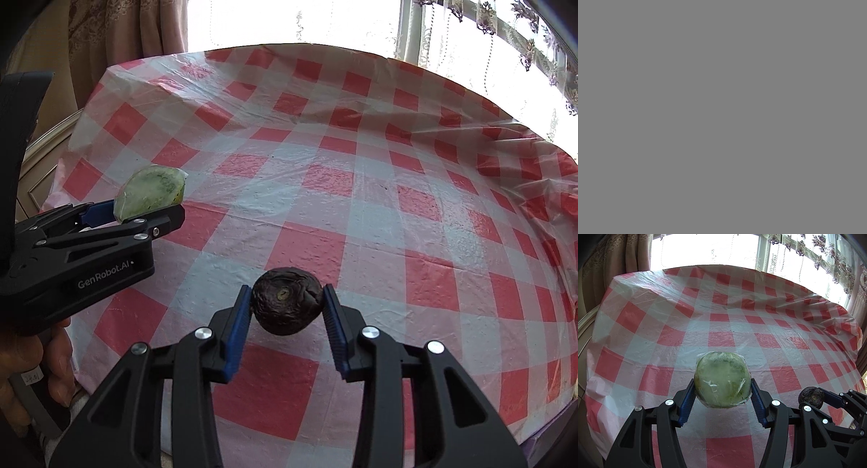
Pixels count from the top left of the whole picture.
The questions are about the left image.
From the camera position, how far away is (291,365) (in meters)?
0.120

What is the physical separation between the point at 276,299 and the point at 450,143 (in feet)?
1.572

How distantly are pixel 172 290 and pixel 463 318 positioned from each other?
238 millimetres

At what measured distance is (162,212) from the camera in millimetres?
128

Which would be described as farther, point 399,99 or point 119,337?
point 399,99

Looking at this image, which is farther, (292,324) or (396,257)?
(396,257)

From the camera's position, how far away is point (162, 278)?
0.158 metres

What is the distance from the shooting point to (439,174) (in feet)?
0.942

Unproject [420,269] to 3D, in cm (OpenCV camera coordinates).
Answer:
(11.5, 2.8, 16.8)

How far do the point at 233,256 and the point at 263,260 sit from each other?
0.024 m

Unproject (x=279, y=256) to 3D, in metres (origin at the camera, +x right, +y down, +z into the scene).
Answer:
(-0.007, 0.015, 0.176)

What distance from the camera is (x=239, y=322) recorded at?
88mm

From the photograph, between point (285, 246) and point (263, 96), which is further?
point (263, 96)

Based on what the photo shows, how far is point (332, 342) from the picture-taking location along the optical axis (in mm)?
87

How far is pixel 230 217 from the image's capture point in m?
0.204

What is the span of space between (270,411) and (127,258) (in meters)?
0.112

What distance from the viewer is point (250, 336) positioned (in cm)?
13.3
